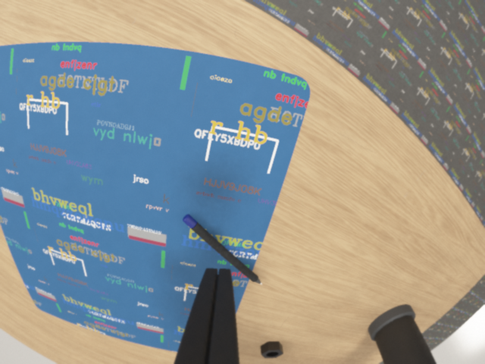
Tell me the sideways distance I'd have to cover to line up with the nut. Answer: Right by 5.7 cm
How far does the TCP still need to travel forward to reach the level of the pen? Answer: Approximately 10.3 cm
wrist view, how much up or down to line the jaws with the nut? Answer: Down by 27.8 cm
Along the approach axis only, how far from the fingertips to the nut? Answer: Approximately 11.0 cm
